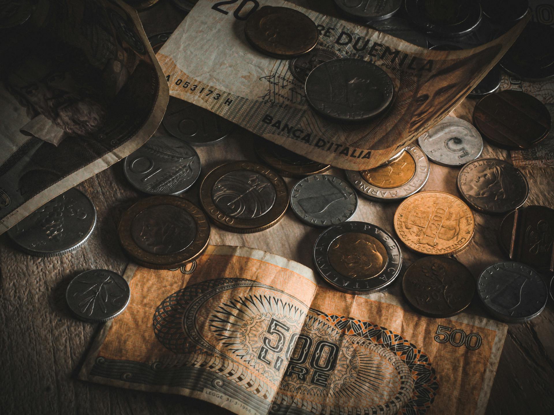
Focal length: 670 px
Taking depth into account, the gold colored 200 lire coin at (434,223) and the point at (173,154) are 3 inches apart.
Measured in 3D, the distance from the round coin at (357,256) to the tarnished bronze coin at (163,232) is 2 inches.
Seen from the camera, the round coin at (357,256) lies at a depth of 8 inches.
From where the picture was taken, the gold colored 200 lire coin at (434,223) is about 8 inches away.
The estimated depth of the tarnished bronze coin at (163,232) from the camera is 8 inches.
